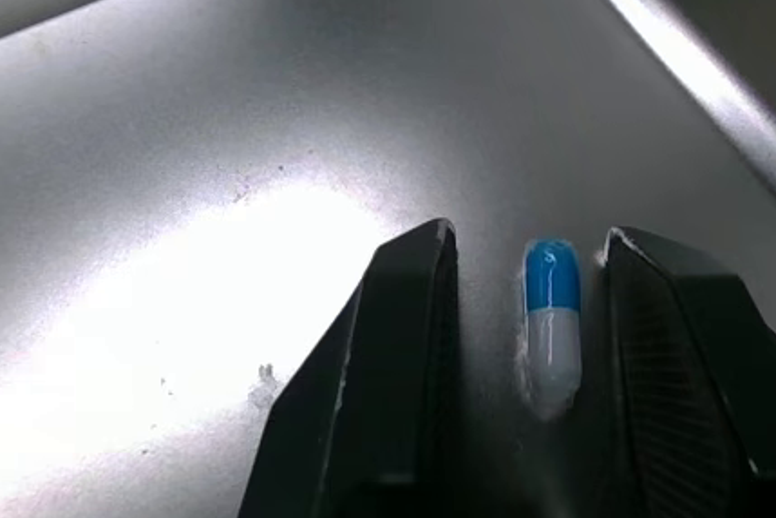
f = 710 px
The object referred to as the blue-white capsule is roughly 24 millimeters long.
